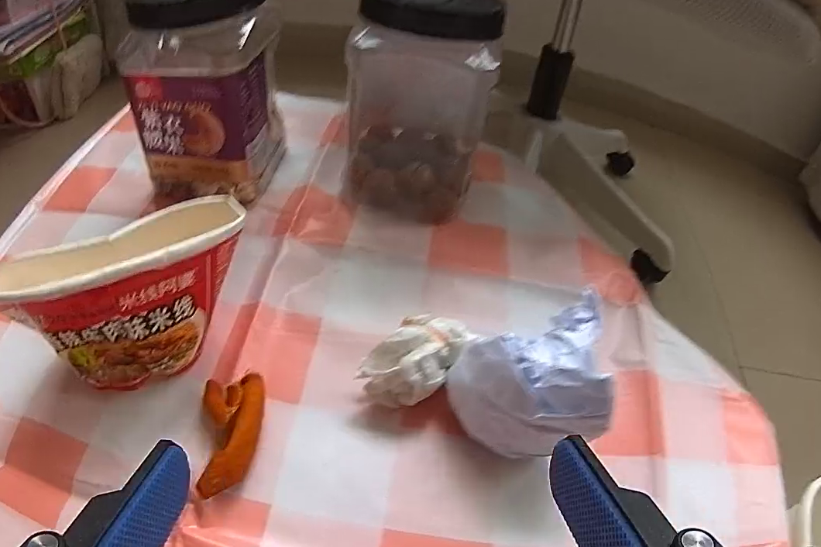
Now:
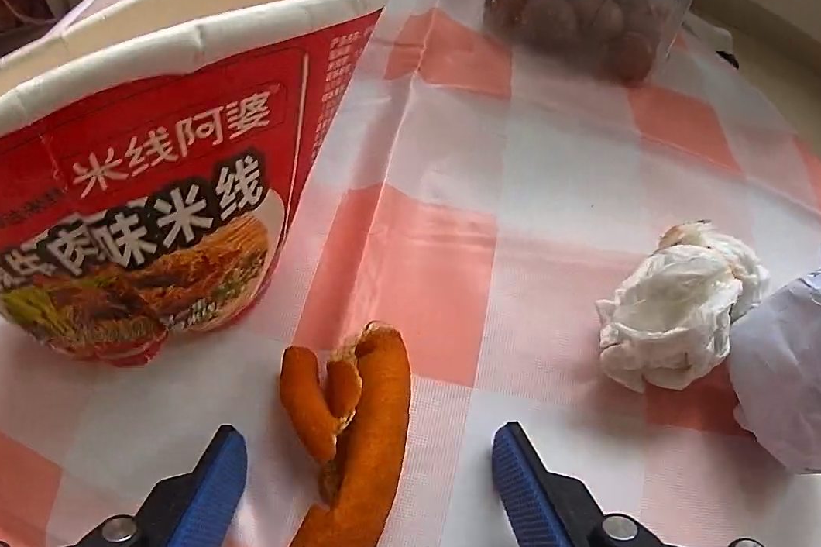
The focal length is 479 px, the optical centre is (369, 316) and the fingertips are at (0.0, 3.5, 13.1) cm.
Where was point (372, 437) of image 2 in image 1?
[244, 418]
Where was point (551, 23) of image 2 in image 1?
[380, 190]
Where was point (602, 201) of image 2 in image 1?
[390, 305]
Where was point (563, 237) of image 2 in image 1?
[361, 328]
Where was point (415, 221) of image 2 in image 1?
[276, 321]
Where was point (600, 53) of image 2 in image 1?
[419, 203]
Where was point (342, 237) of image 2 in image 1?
[239, 326]
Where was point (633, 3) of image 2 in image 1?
[441, 166]
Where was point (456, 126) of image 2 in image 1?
[308, 265]
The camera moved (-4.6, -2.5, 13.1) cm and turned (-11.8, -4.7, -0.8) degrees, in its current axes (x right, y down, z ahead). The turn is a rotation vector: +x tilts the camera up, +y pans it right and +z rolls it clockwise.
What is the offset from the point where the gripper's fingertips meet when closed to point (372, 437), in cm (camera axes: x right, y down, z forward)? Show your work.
Match in image 1: (244, 418)
Lens distortion: small
Without the rotation = (244, 418) rotated by (11.8, 4.7, 0.8) degrees = (287, 316)
Shift in y = 316 - 437 = -121 px
Pixels from centre = 316 - 316 = 0 px
Depth = (focal length * move down - pixels from centre * move ahead) / shift = (479 * (-2.5) - 0 * 13.1) / (-121) = (-1197.5 - 0) / (-121) = -1197.5 / (-121) = 9.9 cm
Right of the camera = (x - centre x) * depth / focal length = (372 - 369) * 9.9 / 479 = 0.1 cm
Down from the camera = (y - centre y) * depth / focal length = (437 - 316) * 9.9 / 479 = 2.5 cm
From the fingertips = (right, down, depth) - fingertips = (0.1, 2.5, 9.9) - (0.0, 3.5, 13.1) = (0.1, -1.0, -3.2) cm
Between the fingers? maybe
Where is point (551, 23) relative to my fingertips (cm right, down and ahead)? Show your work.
Match in image 1: (380, 190)
Lens distortion: too large to triangulate
Depth ≈ 17.9 cm
Right of the camera ≈ 8.4 cm
Down from the camera ≈ -13.5 cm
From the fingertips = (right, down, depth) - fingertips = (8.4, -13.5, 17.9) - (0.0, 3.5, 13.1) = (8.4, -17.0, 4.8) cm
Between the fingers? no
